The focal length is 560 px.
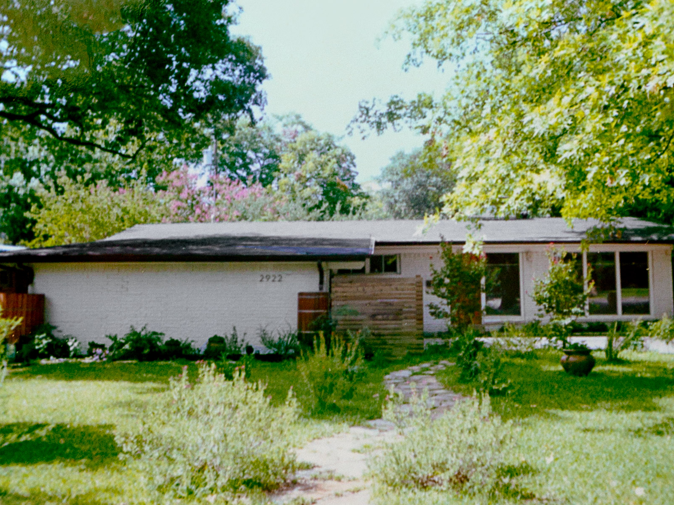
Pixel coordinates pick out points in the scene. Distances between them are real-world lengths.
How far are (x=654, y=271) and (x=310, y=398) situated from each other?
13756mm

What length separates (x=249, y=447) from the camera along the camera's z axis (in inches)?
165

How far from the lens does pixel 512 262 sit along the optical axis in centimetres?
1705

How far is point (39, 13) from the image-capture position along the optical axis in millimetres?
10321

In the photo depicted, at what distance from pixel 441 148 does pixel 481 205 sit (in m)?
5.22

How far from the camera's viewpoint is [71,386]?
347 inches

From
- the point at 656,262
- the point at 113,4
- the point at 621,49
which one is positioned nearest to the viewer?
the point at 621,49

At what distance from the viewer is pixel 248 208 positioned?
2815 cm

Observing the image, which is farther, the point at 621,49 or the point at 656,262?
the point at 656,262

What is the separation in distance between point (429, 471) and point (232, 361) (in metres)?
7.06

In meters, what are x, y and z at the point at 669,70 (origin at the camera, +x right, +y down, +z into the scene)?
(3.41, -1.86, 5.69)

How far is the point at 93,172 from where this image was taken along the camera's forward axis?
29598 millimetres

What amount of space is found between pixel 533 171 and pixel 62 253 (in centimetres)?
1092

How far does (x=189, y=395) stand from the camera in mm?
4713

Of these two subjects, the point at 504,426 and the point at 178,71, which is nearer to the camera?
the point at 504,426

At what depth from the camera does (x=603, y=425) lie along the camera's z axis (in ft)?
19.5

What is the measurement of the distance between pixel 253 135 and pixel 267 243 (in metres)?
29.8

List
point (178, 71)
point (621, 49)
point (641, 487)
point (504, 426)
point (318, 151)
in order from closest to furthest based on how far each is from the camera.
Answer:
1. point (641, 487)
2. point (504, 426)
3. point (621, 49)
4. point (178, 71)
5. point (318, 151)

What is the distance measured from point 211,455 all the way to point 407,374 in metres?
6.08

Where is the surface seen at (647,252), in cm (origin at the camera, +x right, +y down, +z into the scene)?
(956, 1, 1709)

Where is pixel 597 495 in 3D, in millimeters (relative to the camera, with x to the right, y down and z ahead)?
(1828, 1713, 3902)

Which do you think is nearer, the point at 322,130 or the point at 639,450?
the point at 639,450

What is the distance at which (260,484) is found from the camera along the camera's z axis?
4.27 metres
